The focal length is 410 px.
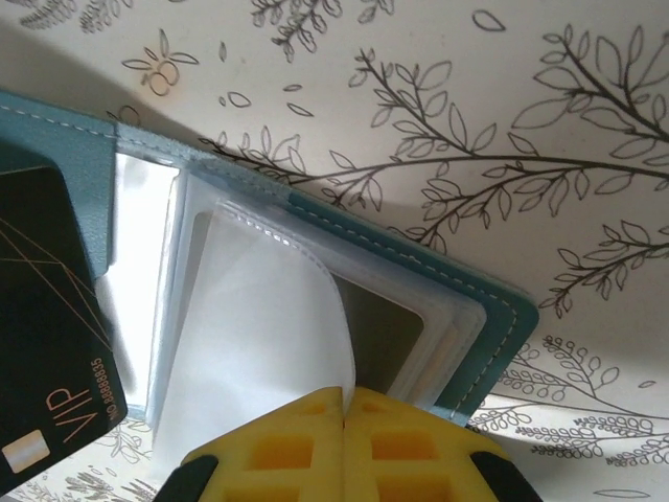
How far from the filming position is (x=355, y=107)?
8.0 cm

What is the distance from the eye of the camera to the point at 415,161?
0.08 m

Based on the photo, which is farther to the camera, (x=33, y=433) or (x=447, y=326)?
(x=33, y=433)

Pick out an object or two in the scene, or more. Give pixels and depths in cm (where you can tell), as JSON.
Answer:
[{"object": "clear plastic sleeve", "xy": [262, 315]}, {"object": "dark credit card", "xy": [47, 346], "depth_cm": 10.7}]

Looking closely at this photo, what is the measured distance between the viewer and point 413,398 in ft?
0.33

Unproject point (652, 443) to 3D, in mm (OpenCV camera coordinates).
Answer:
(69, 42, 89)

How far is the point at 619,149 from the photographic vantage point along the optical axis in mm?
69

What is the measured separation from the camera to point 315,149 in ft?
0.28

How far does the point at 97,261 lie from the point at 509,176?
0.10m

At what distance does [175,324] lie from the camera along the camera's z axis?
4.51 inches

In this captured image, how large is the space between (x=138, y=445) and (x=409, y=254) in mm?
139

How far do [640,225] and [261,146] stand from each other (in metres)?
0.07

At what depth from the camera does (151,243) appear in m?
0.11

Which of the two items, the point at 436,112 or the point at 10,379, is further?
the point at 10,379

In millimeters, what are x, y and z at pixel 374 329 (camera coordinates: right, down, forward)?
(9, 18, 94)

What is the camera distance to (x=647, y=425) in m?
0.09
